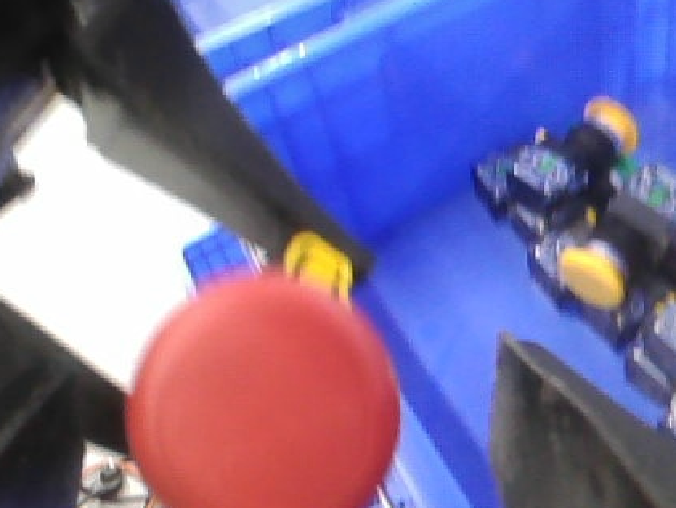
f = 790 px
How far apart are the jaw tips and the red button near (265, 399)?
~0.009m

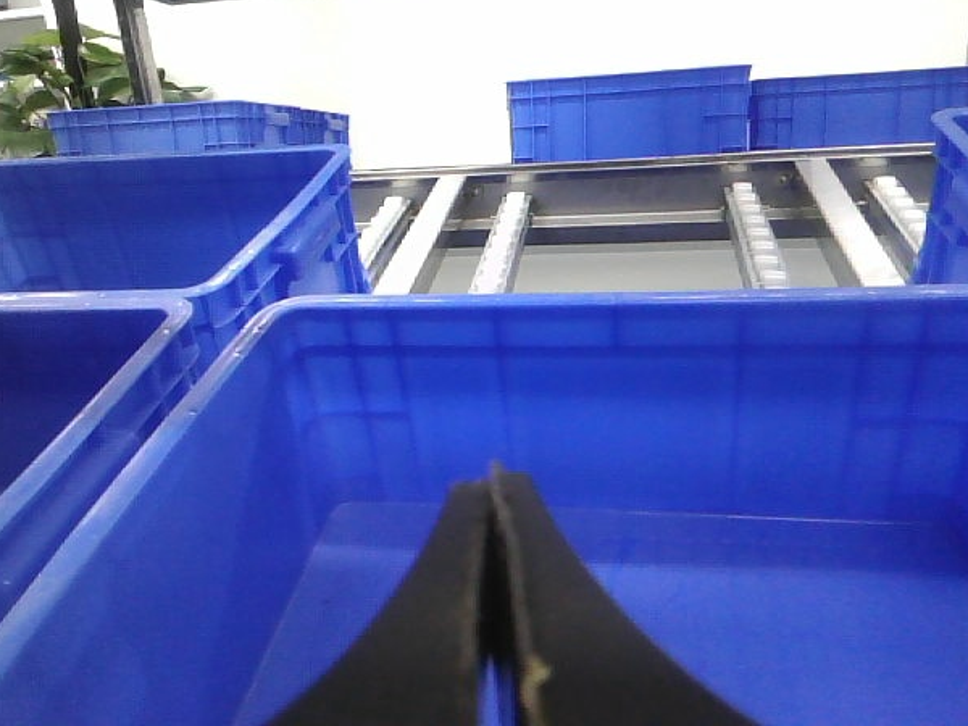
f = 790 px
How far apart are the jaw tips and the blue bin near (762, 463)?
~0.414m

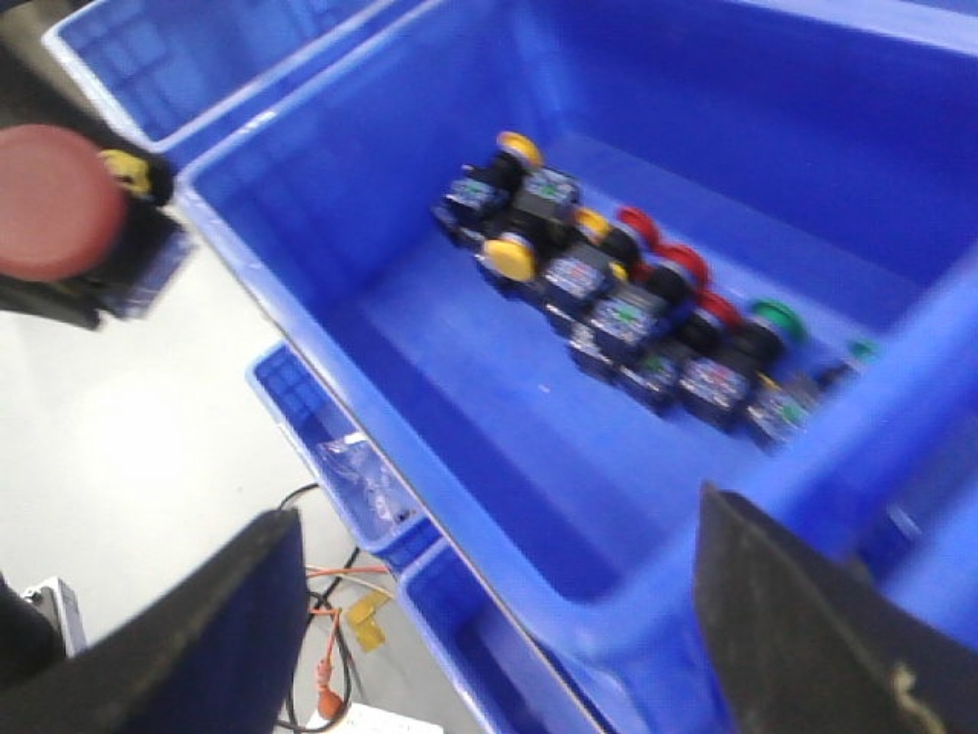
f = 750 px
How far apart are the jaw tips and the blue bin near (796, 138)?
~0.418m

